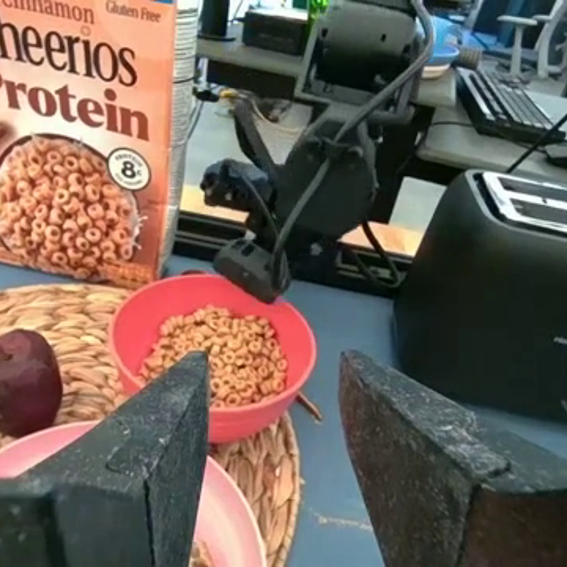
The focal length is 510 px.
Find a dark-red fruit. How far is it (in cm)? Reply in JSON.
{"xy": [14, 378], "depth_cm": 32.4}
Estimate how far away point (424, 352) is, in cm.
45.1
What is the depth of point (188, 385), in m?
0.09
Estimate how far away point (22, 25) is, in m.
0.40
